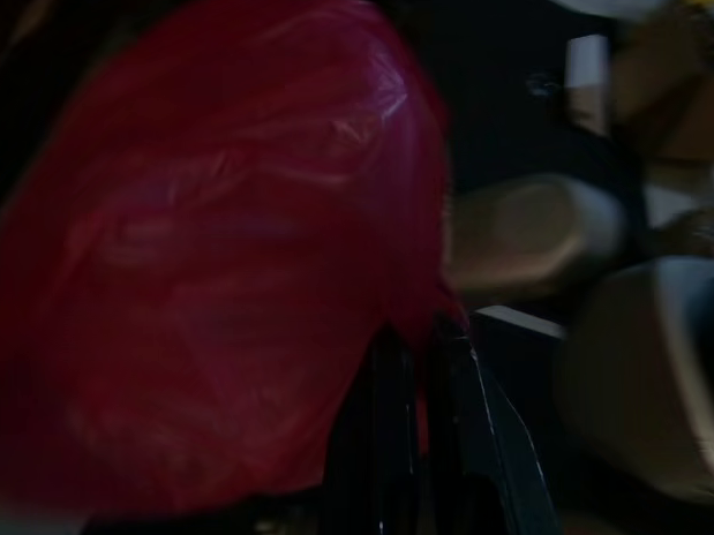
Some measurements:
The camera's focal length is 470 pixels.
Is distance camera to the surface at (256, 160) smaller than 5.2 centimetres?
nope
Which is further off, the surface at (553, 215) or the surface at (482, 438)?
the surface at (553, 215)
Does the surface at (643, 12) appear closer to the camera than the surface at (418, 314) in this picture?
nope
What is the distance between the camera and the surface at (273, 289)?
12.8 centimetres
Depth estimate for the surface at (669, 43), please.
82.7 centimetres
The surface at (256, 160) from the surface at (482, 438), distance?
8.9 centimetres
